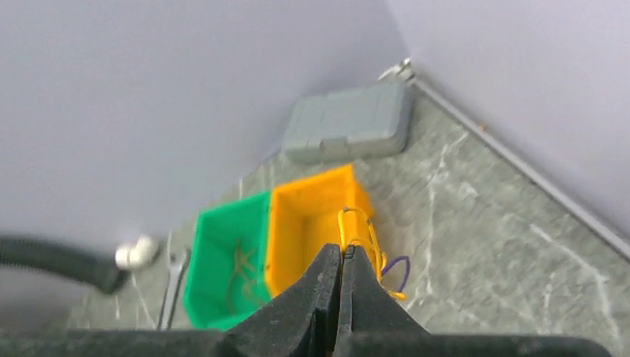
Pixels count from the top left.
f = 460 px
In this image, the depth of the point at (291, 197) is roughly 64 cm.
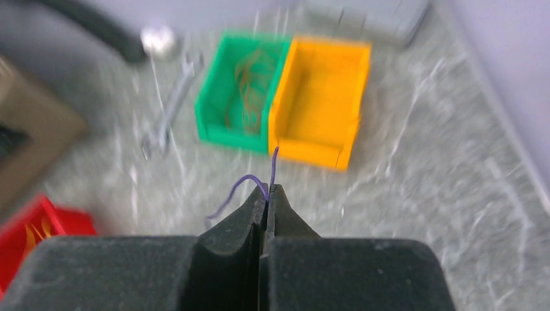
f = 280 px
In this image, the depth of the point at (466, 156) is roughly 41 cm.
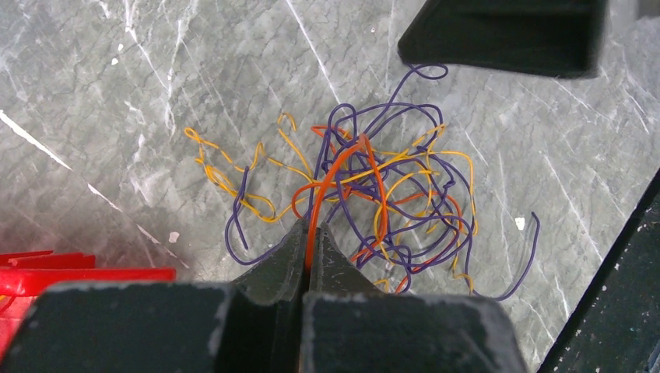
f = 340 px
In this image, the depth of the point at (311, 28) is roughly 24 cm.
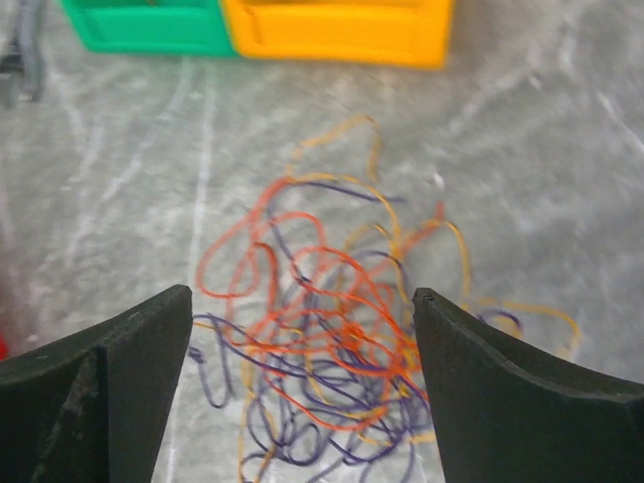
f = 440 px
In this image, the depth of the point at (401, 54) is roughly 22 cm.
